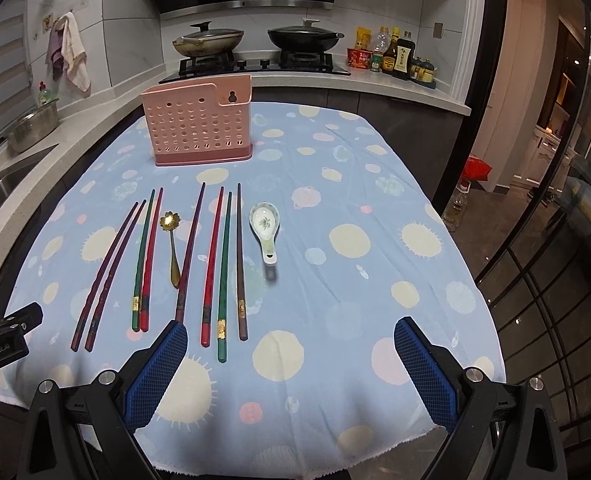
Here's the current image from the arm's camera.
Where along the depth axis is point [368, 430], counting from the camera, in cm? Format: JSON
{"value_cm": 16.2}
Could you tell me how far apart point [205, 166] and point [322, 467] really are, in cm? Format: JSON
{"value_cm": 44.5}
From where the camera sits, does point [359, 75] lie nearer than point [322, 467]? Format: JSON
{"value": false}
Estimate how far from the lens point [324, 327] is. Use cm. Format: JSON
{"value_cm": 22.8}
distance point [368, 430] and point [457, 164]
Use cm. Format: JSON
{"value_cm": 128.9}
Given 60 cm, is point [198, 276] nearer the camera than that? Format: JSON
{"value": true}
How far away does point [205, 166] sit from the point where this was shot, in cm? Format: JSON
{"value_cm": 41.3}
